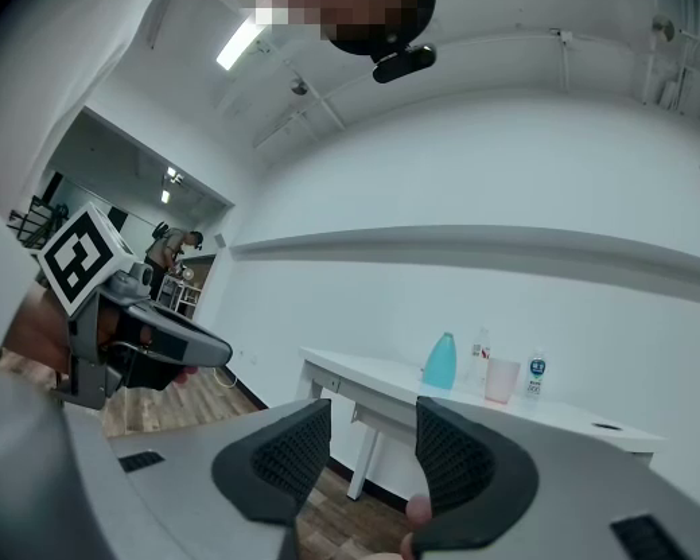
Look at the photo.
The cup @ (502,378) and the small bottle @ (536,376) are 0.3 m apart.
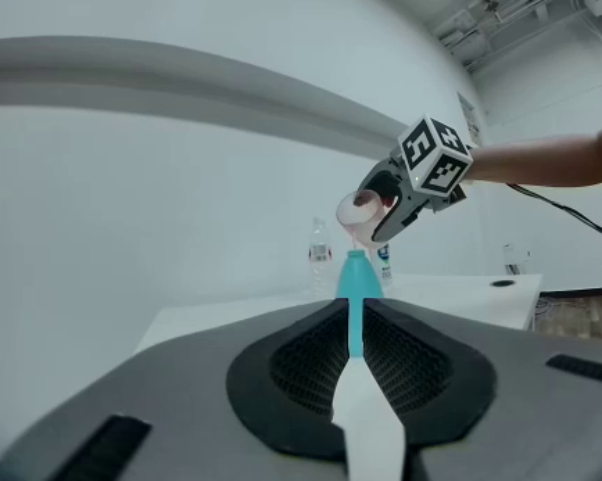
The spot at (348,18) and the spot at (193,76) are 0.9 m apart.
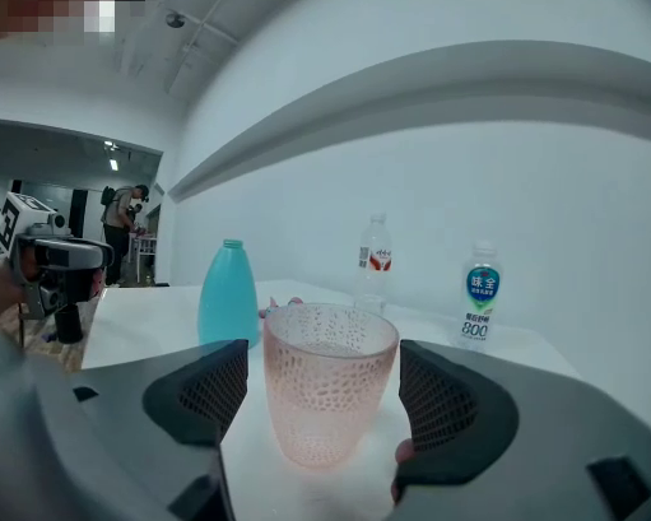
The pink dimpled cup @ (331,370) and the spot at (491,232) are 0.5 m apart.
